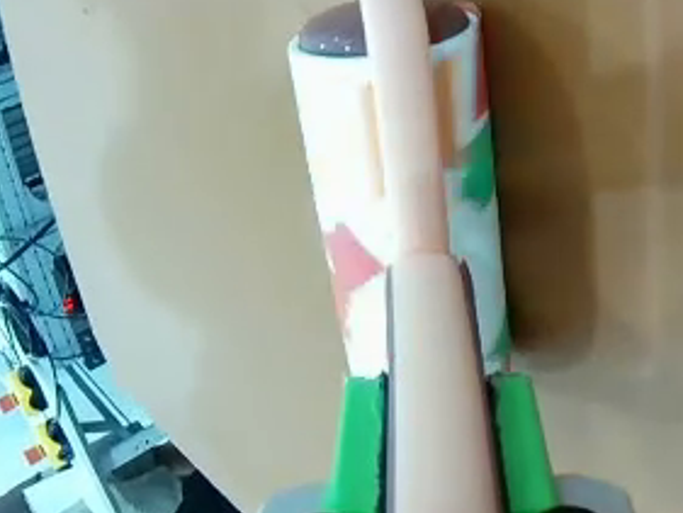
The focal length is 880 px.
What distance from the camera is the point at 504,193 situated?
226 millimetres

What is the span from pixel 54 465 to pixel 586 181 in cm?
179.6

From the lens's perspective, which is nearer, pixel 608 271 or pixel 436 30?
pixel 436 30

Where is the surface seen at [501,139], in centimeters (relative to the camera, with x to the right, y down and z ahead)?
(4.0, -2.9, 21.8)

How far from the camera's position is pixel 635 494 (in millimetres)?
231

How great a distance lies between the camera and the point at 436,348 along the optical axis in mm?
141

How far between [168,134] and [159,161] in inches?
1.07

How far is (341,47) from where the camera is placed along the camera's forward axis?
0.575 ft

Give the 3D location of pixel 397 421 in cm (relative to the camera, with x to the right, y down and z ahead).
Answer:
(0.8, 2.5, 12.9)

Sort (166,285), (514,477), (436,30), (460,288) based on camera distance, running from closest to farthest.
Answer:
(514,477) < (460,288) < (436,30) < (166,285)

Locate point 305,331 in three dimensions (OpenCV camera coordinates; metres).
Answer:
(-0.015, 0.031, 0.363)

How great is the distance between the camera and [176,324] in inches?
19.79

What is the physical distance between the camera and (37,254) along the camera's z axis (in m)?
1.59

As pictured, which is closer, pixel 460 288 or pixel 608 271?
pixel 460 288

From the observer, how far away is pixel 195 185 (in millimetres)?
395

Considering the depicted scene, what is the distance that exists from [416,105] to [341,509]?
0.08 m

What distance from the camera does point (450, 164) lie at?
17.8cm

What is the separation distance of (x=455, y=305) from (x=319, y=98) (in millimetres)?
56

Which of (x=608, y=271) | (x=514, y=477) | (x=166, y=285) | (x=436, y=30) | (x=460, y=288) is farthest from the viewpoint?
(x=166, y=285)

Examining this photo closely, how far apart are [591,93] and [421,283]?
2.56 inches

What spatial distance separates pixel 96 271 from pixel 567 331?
0.44 metres

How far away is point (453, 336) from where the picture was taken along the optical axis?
0.470 ft
